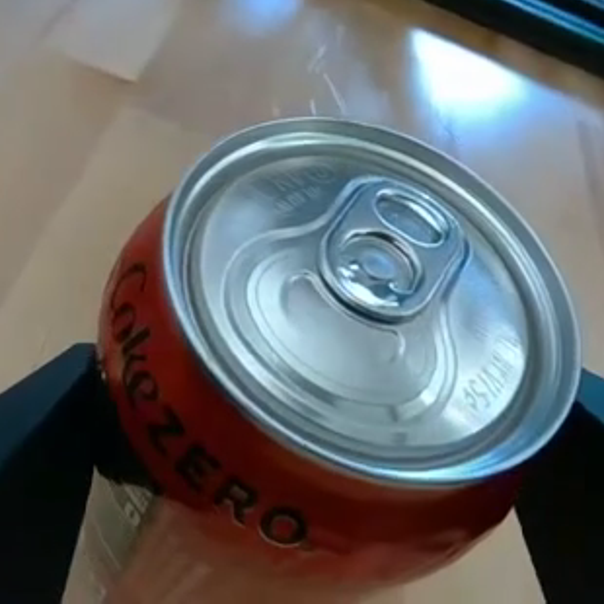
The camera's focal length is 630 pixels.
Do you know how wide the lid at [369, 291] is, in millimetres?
55 mm
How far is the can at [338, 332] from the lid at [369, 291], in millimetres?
7 mm
